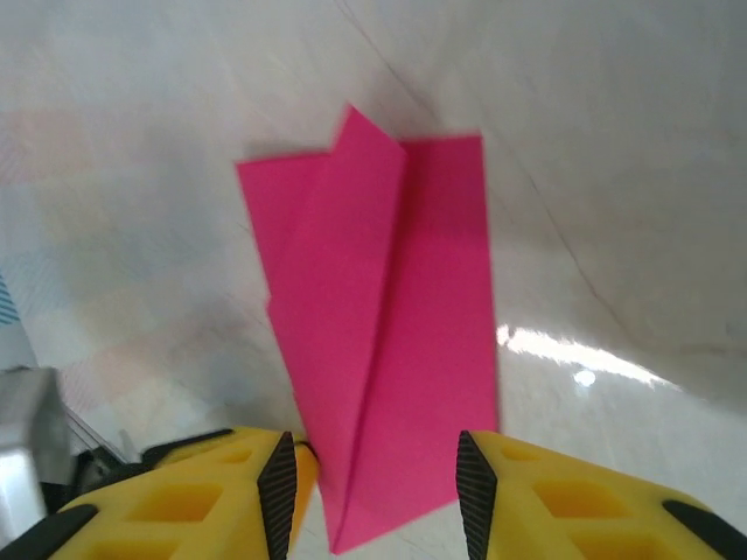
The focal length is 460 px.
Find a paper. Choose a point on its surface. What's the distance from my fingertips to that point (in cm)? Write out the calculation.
Where the fingertips would meet: pixel (375, 454), depth ≈ 9.3 cm
Paper: pixel (371, 228), depth ≈ 13.7 cm
Ahead = object depth - fingertip depth = 13.7 - 9.3 = 4.4 cm
Right of the fingertips ≈ 0.0 cm
Down from the fingertips ≈ -5.1 cm
Straight-line distance = √(ahead² + right² + down²) = √(4.4² + 0.0² + (-5.1)²) = 6.7 cm
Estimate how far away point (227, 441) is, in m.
0.200
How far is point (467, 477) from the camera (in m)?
0.084
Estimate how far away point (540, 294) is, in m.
0.111
